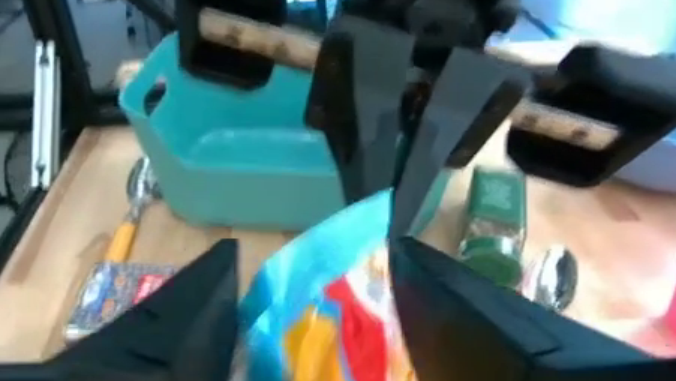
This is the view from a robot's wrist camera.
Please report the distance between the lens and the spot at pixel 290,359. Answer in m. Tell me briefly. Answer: Close to 0.091 meters.
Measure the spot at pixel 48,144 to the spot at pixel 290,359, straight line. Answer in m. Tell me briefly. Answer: Around 0.489 meters.
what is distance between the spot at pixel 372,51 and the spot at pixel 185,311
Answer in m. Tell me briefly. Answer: Best guess: 0.119 meters.
